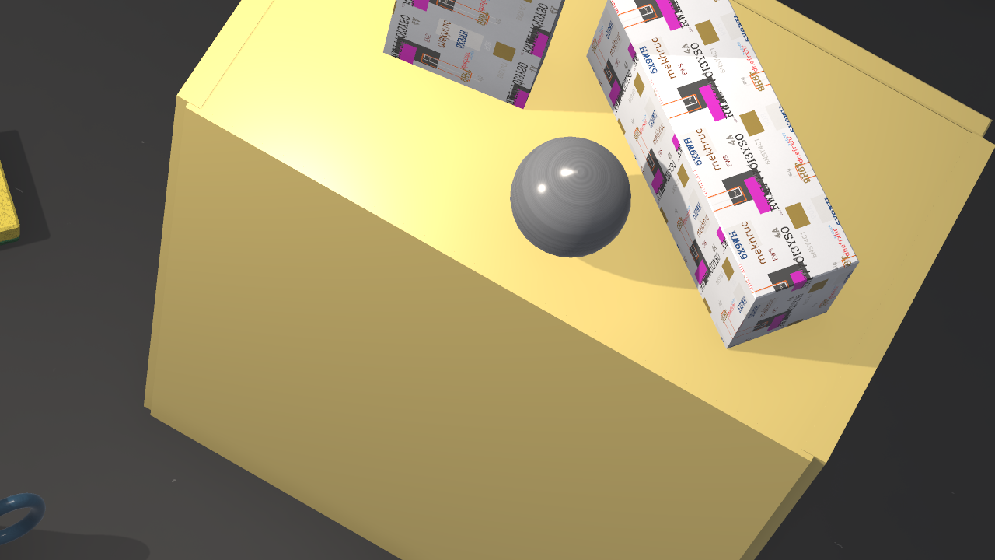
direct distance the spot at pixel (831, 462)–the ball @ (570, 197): 2.1 ft
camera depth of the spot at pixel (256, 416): 6.7 ft
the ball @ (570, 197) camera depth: 5.4 ft
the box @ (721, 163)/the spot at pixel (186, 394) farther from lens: the spot at pixel (186, 394)
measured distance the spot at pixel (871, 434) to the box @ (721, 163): 2.1 ft
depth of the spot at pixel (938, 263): 7.5 ft
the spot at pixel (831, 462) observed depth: 7.3 ft
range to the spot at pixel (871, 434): 7.3 ft
